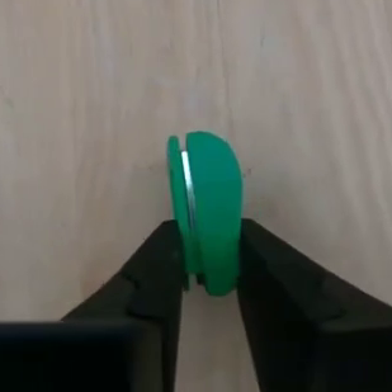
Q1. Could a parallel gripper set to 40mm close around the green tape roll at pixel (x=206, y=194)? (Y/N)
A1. Y.

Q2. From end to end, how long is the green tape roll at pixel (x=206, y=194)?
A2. 38mm or so.

